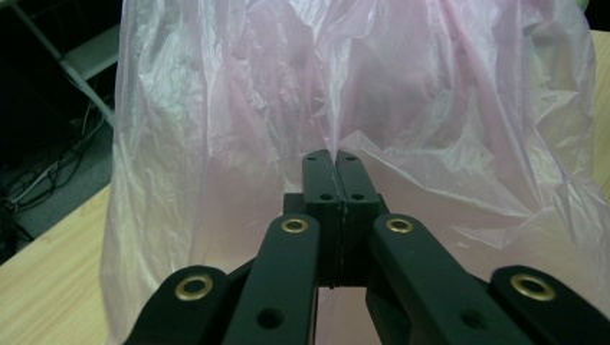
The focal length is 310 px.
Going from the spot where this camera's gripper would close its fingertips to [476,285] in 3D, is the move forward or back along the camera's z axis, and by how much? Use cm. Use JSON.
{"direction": "back", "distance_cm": 5.7}

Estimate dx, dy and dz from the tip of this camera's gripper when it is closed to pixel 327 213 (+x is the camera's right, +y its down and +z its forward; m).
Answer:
(-0.004, 0.005, -0.028)

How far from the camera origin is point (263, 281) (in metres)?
0.058

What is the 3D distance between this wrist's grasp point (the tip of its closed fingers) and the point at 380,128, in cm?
3.7

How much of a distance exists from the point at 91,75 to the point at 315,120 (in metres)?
1.917

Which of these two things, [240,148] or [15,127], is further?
[15,127]

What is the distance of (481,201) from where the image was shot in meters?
0.132

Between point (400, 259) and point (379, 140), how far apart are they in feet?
0.241

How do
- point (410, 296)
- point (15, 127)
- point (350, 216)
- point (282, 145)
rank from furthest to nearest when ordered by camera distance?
point (15, 127) > point (282, 145) > point (350, 216) > point (410, 296)

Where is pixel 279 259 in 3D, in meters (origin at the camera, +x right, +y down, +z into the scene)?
(-0.005, 0.018, 0.064)

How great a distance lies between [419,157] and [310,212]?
0.066m

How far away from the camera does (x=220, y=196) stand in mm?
155

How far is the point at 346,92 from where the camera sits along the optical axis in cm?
12.9

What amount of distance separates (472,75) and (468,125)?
2.2 cm

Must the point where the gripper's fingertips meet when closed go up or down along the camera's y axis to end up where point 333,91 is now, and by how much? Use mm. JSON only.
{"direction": "up", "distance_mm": 40}

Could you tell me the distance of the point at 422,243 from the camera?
6.9 cm

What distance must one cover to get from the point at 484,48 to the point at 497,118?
0.031 metres

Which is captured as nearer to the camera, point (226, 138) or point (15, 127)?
point (226, 138)

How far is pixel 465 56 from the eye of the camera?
0.133m

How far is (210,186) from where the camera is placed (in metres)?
0.155

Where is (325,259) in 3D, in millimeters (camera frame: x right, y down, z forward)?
(6, 24, 87)

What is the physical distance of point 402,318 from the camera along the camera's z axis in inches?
2.69

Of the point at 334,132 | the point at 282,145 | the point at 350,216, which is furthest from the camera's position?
the point at 282,145

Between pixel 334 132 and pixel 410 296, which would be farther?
pixel 334 132

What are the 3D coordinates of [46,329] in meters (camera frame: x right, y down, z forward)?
(-0.251, 0.155, 0.302)

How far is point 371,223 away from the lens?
0.085 meters

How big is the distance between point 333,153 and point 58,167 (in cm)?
195.2
